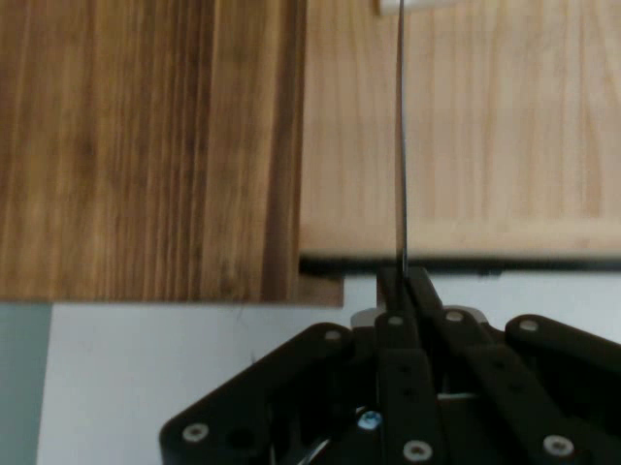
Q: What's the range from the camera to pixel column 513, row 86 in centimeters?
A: It's 38.8 cm away.
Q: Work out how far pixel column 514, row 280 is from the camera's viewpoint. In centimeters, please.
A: Pixel column 514, row 280 sits about 39.2 cm away.
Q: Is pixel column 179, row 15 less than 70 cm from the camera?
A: yes
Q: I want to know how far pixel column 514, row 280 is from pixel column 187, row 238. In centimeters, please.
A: Around 21.9 cm.
